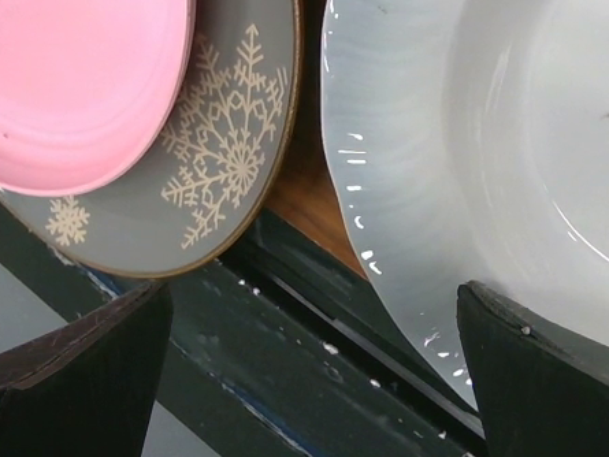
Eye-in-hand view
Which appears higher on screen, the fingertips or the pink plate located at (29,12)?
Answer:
The pink plate located at (29,12)
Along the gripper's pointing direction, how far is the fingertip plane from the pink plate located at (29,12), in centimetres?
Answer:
Approximately 12.0 centimetres
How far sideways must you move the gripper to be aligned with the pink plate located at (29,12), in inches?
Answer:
Left by 4.5 inches
